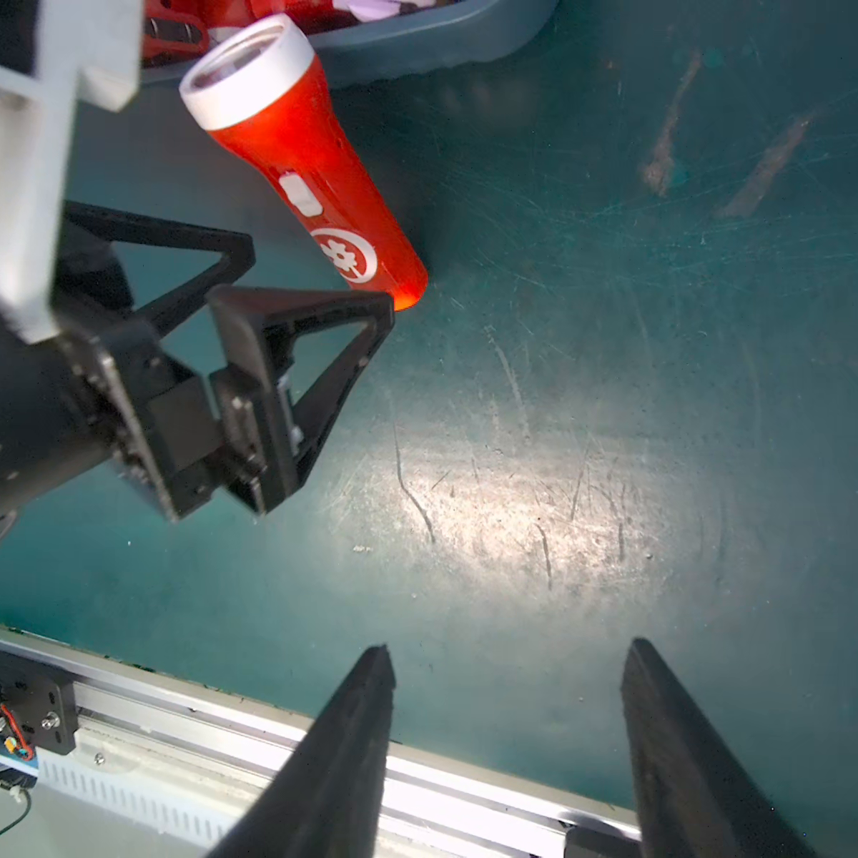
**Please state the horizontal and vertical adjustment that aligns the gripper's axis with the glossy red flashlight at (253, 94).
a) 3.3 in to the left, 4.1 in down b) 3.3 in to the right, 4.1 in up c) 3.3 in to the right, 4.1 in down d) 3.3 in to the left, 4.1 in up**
d) 3.3 in to the left, 4.1 in up

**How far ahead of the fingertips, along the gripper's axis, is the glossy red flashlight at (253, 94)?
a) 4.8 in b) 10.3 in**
a) 4.8 in

